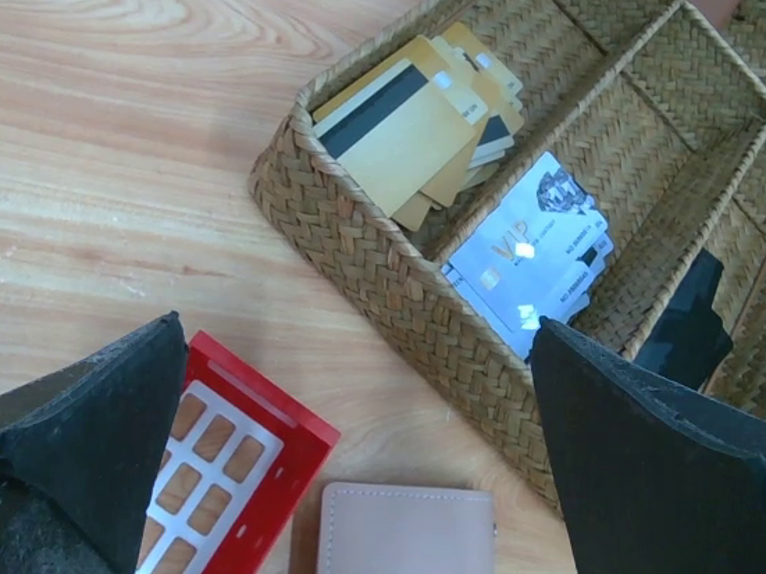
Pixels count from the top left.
For the woven basket near x=723, y=143 to end up at the brown wallet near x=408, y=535, does it shift right or left?
Answer: Left.
Tell me whether the woven basket near x=723, y=143 needs to go down or up in the image to reach the brown wallet.
Answer: Down.
The woven basket near x=723, y=143 stays put; to reach it, must the brown wallet move farther from the camera or closer to it?
Answer: Farther.
